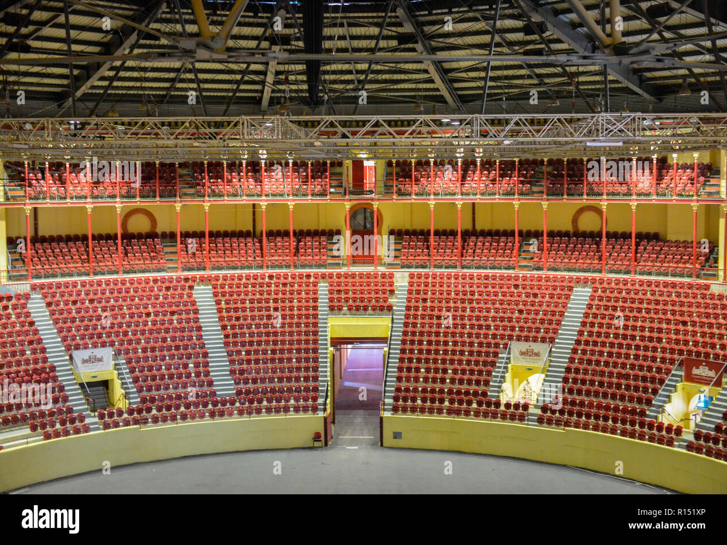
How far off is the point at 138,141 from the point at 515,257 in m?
17.4

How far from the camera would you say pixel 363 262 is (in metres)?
34.9

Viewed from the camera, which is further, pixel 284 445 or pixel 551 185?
pixel 551 185

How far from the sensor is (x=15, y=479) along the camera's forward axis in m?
21.9

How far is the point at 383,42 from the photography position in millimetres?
31031

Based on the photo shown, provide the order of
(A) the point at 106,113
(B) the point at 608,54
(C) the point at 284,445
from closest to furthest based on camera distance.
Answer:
(B) the point at 608,54 < (C) the point at 284,445 < (A) the point at 106,113

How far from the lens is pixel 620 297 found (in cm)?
2906

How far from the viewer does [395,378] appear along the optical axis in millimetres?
27625

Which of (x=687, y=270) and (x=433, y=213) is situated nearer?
(x=687, y=270)

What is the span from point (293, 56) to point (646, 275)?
20.0 metres

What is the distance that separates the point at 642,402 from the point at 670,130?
13.9m

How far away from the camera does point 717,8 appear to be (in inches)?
837

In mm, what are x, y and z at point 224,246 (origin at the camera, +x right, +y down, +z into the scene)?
(-6627, -1252, 35469)

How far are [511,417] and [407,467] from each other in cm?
406

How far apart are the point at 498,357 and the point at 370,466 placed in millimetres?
6831

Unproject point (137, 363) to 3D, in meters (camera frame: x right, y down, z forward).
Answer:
(-8.20, 3.29, 26.94)

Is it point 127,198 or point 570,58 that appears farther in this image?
point 127,198

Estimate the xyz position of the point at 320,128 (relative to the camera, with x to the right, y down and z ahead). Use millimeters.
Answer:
(-1445, -4825, 24953)

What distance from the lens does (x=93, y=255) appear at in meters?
33.3

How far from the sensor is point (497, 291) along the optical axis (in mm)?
31156

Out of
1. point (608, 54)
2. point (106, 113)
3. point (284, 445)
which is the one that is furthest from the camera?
point (106, 113)

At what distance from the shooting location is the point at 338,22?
86.8 feet

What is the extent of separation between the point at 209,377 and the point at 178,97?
16.1 metres
